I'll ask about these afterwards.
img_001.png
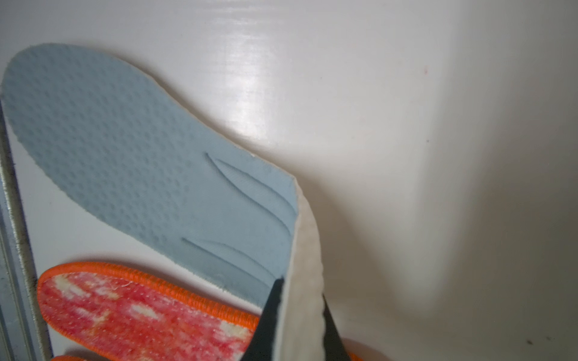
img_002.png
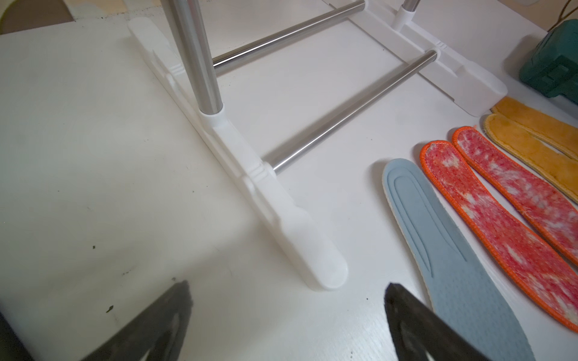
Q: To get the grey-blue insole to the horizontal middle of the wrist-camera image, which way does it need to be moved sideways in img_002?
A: Left
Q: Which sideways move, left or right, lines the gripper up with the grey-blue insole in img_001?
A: Left
